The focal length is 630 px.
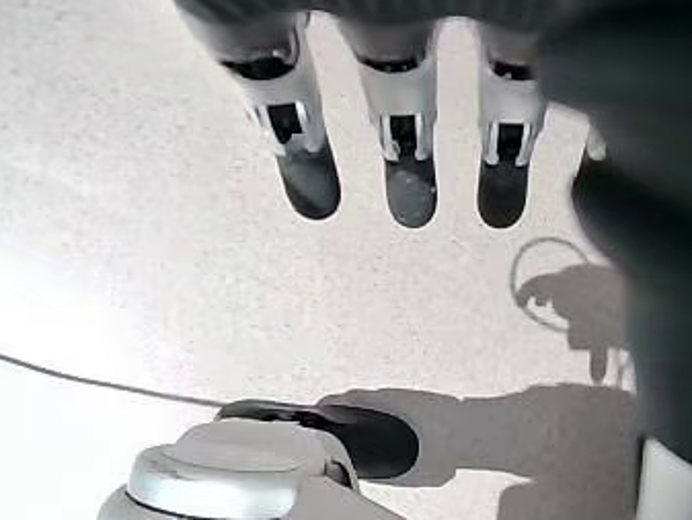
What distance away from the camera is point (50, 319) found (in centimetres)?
61.4

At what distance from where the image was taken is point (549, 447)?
63.0 cm

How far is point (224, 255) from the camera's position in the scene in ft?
2.106

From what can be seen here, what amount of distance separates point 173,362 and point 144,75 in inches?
10.44

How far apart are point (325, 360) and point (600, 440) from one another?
1.016 ft

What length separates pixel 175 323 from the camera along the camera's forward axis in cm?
62.3

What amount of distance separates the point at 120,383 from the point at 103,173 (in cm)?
19.1

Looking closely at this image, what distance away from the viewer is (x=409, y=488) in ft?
2.031

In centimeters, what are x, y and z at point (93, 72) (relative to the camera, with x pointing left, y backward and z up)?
(22.1, -66.7, 15.9)

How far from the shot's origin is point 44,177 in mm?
643

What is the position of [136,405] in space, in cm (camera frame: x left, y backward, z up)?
(18.9, -60.1, -13.6)

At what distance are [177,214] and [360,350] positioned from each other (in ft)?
0.688

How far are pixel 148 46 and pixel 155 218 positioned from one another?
15.8 centimetres

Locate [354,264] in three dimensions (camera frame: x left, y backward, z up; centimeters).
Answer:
(-1.0, -66.2, -0.5)

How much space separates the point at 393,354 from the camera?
64.4cm

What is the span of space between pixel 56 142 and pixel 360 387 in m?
0.347

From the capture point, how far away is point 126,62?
0.670m

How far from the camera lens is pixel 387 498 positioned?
0.614 meters
